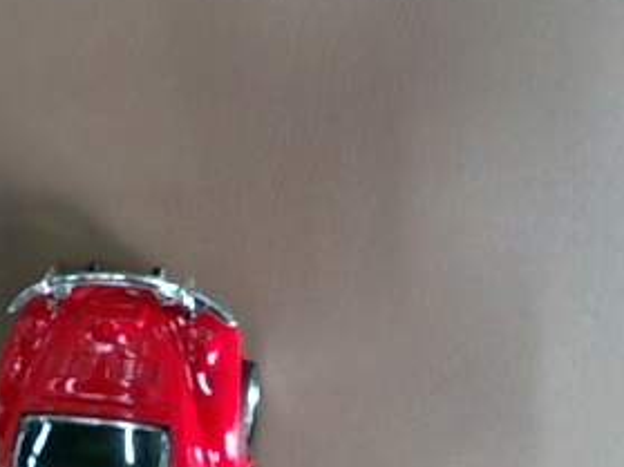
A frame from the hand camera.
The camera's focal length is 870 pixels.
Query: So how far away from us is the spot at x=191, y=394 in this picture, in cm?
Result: 13.7 cm.
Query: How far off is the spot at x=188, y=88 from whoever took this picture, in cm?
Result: 14.3 cm.
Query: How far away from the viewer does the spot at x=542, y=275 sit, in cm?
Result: 14.8 cm.
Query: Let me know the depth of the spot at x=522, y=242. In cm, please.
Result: 14.7 cm.
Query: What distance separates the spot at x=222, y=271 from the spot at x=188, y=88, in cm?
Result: 3.3 cm.
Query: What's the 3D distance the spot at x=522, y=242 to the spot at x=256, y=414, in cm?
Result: 5.5 cm.
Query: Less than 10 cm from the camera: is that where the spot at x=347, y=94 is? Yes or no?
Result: No.
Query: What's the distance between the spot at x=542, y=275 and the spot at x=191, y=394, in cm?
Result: 6.0 cm.
